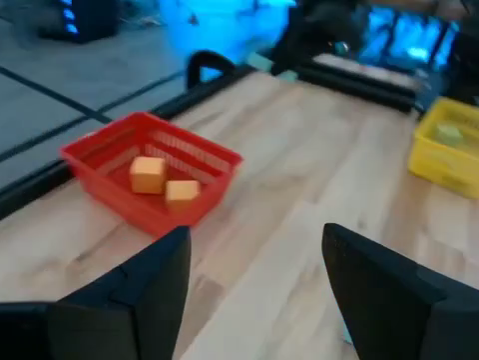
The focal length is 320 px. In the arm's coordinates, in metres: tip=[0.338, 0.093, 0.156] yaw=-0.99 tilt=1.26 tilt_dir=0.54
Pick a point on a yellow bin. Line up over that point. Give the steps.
Yellow bin: pixel (457, 155)
Going straight down, the gripper lands: below the picture
Offset right in the picture ≈ 0.274 m
Offset up in the picture ≈ 0.244 m
Picture right, in the arm's axes = (cos(yaw), sin(yaw)) = (cos(-0.99), sin(-0.99)) = (0.549, -0.836)
Picture up, in the arm's axes = (-sin(yaw), cos(yaw)) = (0.836, 0.549)
Move = offset right × picture right + offset up × picture up = 0.274 × (0.549, -0.836) + 0.244 × (0.836, 0.549) = (0.354, -0.095) m
New position = tip + move = (0.338, 0.093) + (0.354, -0.095) = (0.692, -0.002) m
Length of the move = √(0.354² + (-0.095)²) = 0.367 m
Lined up already (within 0.02 m)? 0.367 ≥ 0.02, so no
